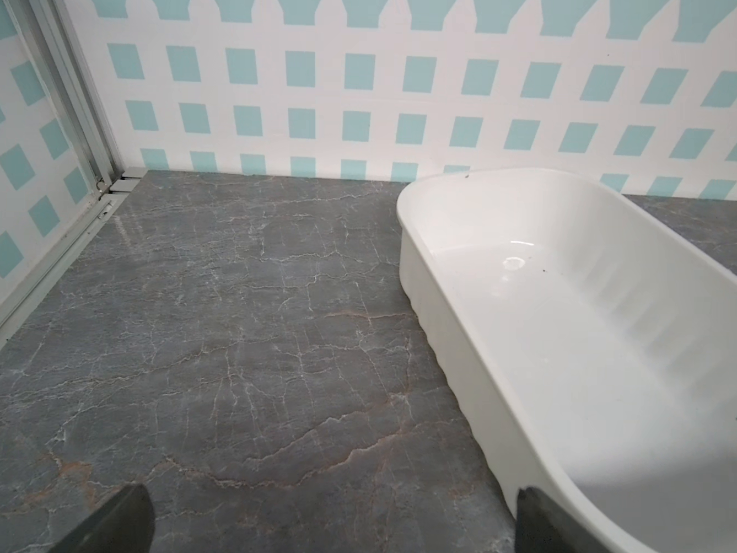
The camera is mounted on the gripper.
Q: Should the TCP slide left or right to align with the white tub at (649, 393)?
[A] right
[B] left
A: [A]
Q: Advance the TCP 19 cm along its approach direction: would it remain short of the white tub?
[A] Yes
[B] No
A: [B]
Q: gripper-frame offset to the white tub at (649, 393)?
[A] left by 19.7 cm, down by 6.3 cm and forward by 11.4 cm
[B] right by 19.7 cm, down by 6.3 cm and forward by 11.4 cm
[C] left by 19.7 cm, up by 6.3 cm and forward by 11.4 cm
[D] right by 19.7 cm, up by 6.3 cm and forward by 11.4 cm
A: [B]
